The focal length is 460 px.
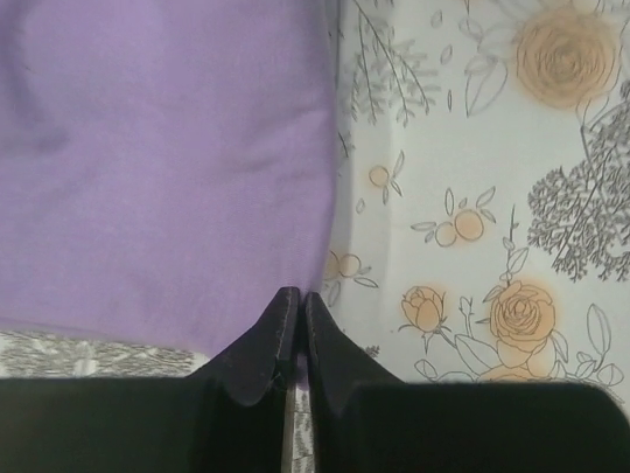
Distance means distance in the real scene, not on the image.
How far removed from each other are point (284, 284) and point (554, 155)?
122 millimetres

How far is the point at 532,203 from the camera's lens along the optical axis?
0.19m

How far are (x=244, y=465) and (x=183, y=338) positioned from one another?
155mm

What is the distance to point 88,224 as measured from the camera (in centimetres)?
19.4

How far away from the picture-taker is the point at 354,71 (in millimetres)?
194

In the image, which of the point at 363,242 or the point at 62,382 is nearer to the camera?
the point at 62,382

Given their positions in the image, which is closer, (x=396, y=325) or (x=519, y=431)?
(x=519, y=431)

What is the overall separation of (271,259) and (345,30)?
10.1cm

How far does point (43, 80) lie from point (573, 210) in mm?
227

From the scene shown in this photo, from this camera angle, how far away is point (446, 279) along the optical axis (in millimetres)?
189

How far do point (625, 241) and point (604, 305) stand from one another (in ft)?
0.09

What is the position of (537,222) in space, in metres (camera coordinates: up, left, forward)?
(0.006, -0.090, 0.188)

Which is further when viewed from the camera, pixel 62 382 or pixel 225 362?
pixel 225 362

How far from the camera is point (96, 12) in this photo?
0.19 meters

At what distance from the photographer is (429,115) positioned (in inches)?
7.53

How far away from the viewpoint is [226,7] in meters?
0.18

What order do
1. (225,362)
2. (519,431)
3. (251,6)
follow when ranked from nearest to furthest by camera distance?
1. (519,431)
2. (225,362)
3. (251,6)

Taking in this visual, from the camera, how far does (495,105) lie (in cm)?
19.0

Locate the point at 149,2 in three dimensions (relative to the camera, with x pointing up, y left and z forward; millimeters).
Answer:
(98, 69, 191)

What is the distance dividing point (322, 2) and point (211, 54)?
49 millimetres

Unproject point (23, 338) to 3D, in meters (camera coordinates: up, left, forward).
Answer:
(-0.046, 0.131, 0.200)

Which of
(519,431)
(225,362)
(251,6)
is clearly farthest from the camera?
(251,6)

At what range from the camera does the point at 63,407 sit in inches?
1.25
